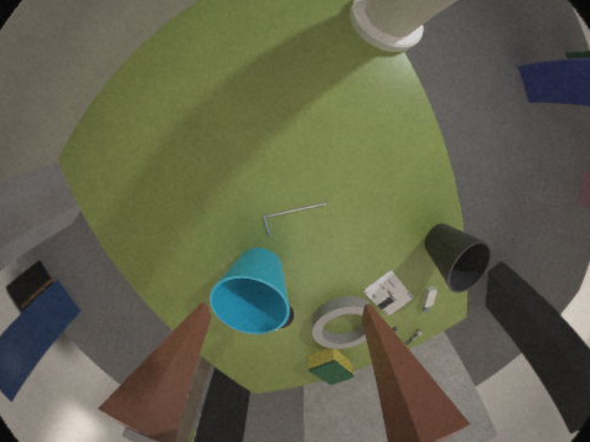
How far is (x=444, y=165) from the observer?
237mm

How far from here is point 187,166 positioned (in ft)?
0.80

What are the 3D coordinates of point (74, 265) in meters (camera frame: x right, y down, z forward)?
(-1.958, 0.391, 1.217)

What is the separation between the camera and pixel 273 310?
0.25 metres

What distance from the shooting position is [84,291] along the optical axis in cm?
132.6

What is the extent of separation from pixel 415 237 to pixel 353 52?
252 mm

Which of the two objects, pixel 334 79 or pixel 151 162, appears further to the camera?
pixel 151 162

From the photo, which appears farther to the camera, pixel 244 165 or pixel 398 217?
pixel 398 217

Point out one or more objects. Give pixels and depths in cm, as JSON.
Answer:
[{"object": "sponge", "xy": [330, 365], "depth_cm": 32.8}, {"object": "card", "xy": [388, 294], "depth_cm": 31.1}, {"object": "plug", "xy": [428, 299], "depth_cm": 30.2}, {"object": "hex key", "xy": [288, 212], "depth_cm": 26.2}, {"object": "cup", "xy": [252, 296], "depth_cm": 28.0}]

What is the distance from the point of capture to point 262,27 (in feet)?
0.60

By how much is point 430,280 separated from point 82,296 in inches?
104.70

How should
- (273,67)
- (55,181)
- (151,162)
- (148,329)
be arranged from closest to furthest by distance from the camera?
(273,67), (151,162), (55,181), (148,329)

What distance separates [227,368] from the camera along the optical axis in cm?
40.1

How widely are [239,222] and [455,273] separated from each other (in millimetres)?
301

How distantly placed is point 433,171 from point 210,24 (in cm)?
33.9

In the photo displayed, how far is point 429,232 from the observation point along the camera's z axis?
27.1 cm

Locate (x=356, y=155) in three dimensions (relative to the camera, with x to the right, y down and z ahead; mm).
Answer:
(71, -76, 238)

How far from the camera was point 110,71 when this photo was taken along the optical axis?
0.586 ft
